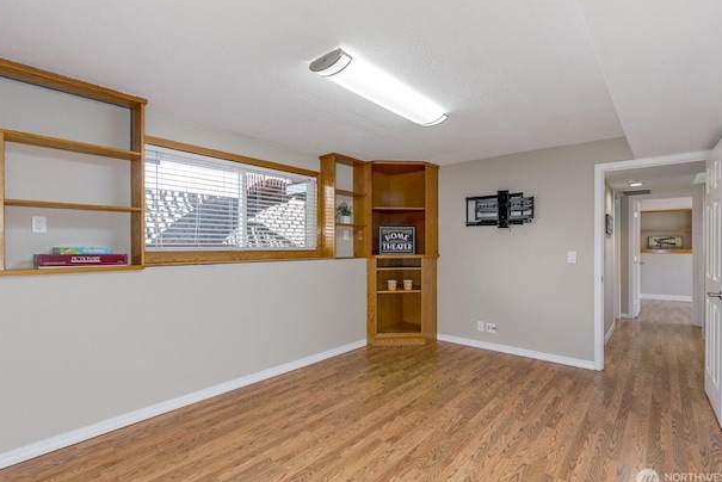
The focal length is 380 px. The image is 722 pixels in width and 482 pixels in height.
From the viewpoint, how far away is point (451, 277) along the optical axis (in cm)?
475

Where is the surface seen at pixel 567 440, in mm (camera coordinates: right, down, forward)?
(1293, 1251, 2337)

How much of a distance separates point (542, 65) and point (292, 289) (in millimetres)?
2786

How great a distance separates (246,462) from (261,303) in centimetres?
151

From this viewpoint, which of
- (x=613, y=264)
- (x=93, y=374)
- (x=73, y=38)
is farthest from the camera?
(x=613, y=264)

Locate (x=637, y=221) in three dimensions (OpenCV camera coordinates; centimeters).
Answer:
(470, -33, 634)

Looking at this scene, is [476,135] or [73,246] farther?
[476,135]

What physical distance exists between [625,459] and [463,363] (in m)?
1.80

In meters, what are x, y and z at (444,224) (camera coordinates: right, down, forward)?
(1.07, -0.21, 4.82)

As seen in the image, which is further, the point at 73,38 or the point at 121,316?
the point at 121,316

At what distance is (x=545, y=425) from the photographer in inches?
99.8

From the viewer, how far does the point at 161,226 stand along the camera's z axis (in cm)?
312

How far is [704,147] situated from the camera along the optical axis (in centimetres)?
300

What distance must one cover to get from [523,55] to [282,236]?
9.20 ft

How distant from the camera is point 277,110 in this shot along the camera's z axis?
9.58ft

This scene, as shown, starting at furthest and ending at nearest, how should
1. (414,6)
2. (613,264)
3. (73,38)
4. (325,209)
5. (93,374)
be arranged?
(613,264) > (325,209) > (93,374) > (73,38) > (414,6)

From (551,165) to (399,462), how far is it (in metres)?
3.27

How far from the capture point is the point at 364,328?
4.56 m

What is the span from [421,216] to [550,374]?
2.38 m

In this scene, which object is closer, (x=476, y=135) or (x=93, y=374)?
(x=93, y=374)

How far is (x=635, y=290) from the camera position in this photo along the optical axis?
613cm

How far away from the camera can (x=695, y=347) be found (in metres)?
4.32

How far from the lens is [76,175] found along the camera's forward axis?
2.62 m
